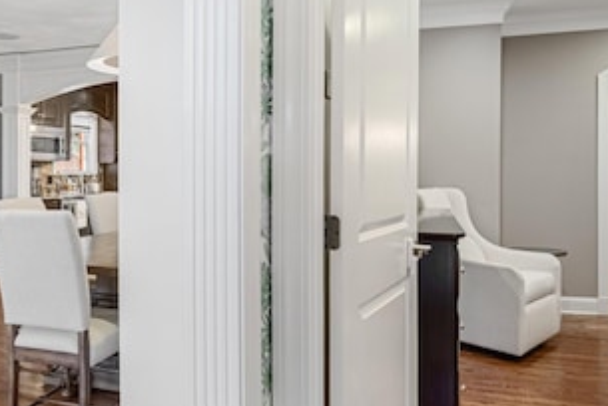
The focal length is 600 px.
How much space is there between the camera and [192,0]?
46.7 inches

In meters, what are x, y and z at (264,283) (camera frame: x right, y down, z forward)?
(-0.10, 0.18, 1.37)

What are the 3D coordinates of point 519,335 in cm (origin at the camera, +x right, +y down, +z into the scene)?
(127, 79, 393)

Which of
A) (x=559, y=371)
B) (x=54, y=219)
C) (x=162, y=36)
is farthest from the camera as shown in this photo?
(x=559, y=371)

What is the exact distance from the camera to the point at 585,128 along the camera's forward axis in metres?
5.47

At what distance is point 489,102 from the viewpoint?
5.03 metres

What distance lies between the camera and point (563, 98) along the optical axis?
5.50 m

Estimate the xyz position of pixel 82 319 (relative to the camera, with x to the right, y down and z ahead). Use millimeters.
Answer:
(-936, 491, 2439)

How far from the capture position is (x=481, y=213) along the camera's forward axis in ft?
16.7

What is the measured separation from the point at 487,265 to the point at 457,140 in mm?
1443

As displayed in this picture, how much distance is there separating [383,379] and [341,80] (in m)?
0.92

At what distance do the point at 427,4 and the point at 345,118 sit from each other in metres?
3.74

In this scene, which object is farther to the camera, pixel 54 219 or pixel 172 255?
pixel 54 219

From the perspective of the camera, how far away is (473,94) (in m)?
5.04

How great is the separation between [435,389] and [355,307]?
3.86 feet

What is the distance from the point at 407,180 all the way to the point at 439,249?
1.87ft

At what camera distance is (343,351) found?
1516 millimetres

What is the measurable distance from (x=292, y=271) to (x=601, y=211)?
4.73 metres

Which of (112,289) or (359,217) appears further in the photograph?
(112,289)

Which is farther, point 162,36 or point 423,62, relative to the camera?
point 423,62

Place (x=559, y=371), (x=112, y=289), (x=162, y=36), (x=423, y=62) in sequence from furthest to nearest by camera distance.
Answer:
(x=423, y=62)
(x=559, y=371)
(x=112, y=289)
(x=162, y=36)

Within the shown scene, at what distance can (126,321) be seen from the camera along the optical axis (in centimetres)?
186

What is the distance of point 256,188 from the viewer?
1270 mm
